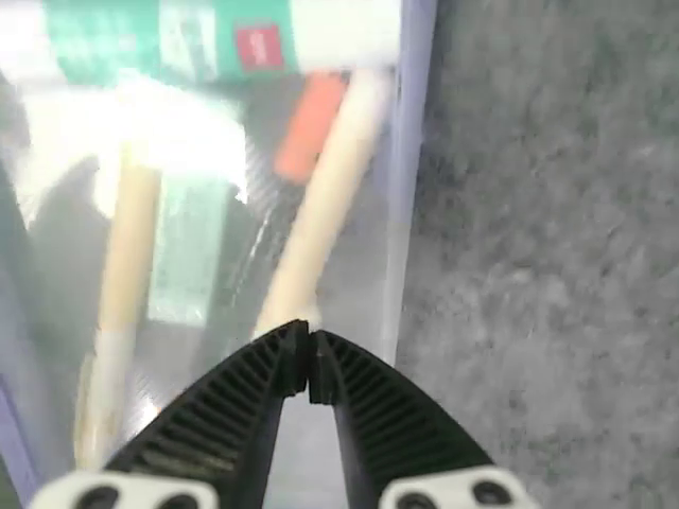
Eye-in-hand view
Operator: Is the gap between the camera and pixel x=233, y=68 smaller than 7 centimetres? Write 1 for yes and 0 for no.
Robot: 0
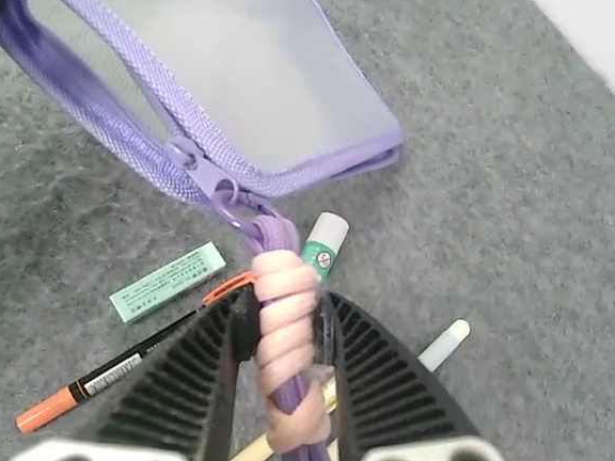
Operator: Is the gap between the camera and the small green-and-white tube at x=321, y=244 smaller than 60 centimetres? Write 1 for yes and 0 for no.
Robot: 1
